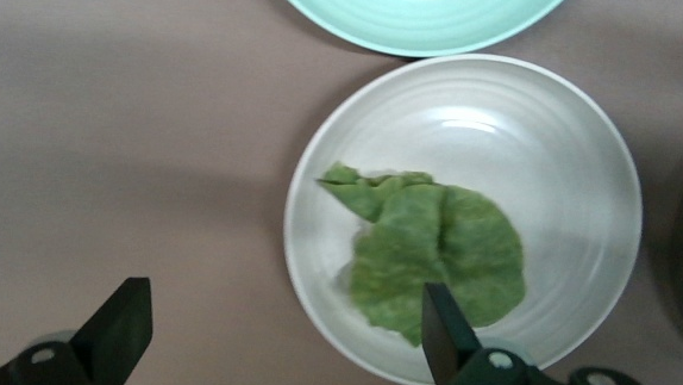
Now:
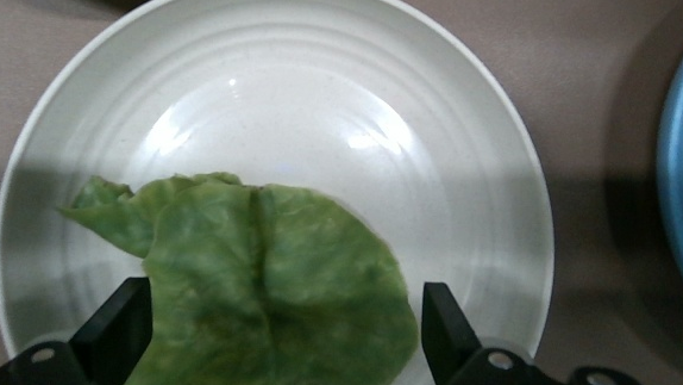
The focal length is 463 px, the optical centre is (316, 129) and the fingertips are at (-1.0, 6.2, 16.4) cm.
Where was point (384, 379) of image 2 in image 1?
[502, 315]
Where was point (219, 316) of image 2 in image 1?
[414, 264]
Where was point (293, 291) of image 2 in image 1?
[460, 255]
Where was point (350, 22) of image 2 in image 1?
[534, 89]
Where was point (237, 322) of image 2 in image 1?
[425, 270]
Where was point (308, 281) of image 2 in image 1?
[470, 251]
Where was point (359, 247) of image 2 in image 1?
[503, 235]
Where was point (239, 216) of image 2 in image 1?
[438, 206]
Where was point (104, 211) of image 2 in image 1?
[349, 188]
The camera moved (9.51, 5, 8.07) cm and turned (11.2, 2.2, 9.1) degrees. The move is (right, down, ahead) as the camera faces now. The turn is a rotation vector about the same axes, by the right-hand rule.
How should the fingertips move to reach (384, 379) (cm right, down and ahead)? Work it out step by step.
Match in image 1: (502, 315)
Lens distortion: small
With the camera's turn undone = (502, 315) rotated by (-11.2, -2.2, -9.1) degrees = (535, 391)
Parallax in x = 535 − 384 = 151 px
Pixels from centre = 535 − 316 = 219 px
Depth = (focal length × move right − pixels from centre × move ahead) / parallax = (463 × 9.51 − 219 × 8.07) / 151 = (4403.13 − 1767.33) / 151 = 2635.8 / 151 = 17.5 cm
Right of the camera = (x − centre x) × depth / focal length = (384 − 316) × 17.5 / 463 = 2.6 cm
Down from the camera = (y − centre y) × depth / focal length = (379 − 129) × 17.5 / 463 = 9.4 cm
Offset = (right, down, depth) − fingertips = (2.6, 9.4, 17.5) − (-1.0, 6.2, 16.4) = (3.6, 3.2, 1.1) cm
Between the fingers? no
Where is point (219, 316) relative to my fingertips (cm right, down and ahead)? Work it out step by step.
Match in image 1: (414, 264)
Lens distortion: small
With the camera's turn undone = (414, 264) rotated by (-11.2, -2.2, -9.1) degrees = (431, 350)
Parallax in x = 431 − 219 = 212 px
Pixels from centre = 431 − 316 = 115 px
Depth = (focal length × move right − pixels from centre × move ahead) / parallax = (463 × 9.51 − 115 × 8.07) / 212 = (4403.13 − 928.05) / 212 = 3475.08 / 212 = 16.4 cm
Right of the camera = (x − centre x) × depth / focal length = (219 − 316) × 16.4 / 463 = -3.4 cm
Down from the camera = (y − centre y) × depth / focal length = (316 − 129) × 16.4 / 463 = 6.6 cm
Offset = (right, down, depth) − fingertips = (-3.4, 6.6, 16.4) − (-1.0, 6.2, 16.4) = (-2.4, 0.4, 0.0) cm
Between the fingers? maybe
